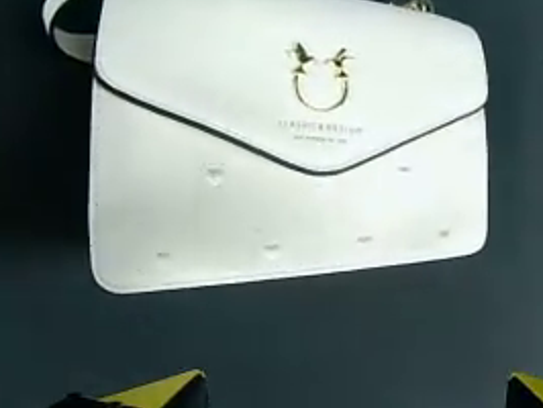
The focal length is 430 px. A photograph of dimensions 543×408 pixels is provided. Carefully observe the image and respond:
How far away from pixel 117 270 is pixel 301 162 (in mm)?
87

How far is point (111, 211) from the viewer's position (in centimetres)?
16.1

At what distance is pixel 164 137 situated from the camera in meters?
0.166

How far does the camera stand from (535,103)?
11.23 inches

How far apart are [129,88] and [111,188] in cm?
3.9

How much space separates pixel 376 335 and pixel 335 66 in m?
0.174

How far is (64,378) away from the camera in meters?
0.218

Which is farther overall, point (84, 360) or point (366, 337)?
point (366, 337)

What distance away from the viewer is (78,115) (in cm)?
21.0

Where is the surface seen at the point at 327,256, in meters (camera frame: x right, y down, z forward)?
(0.025, 0.023, 0.189)

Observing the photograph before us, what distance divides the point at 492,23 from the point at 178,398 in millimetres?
312

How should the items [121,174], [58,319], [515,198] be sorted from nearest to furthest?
1. [121,174]
2. [58,319]
3. [515,198]

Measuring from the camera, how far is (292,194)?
182 millimetres

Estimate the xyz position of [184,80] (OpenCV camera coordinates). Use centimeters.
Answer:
(-3.6, -4.9, 16.5)

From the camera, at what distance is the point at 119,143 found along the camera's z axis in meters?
0.160

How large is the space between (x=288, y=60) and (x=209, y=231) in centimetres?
7.8

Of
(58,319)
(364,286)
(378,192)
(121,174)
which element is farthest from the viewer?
(364,286)

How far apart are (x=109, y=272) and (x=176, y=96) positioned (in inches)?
2.86

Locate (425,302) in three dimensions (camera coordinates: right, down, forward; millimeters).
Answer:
(103, 67, 273)

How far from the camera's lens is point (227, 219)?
17.6cm

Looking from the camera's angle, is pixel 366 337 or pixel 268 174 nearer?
pixel 268 174

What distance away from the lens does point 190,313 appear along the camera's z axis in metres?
0.235

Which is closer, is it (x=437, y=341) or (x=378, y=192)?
(x=378, y=192)
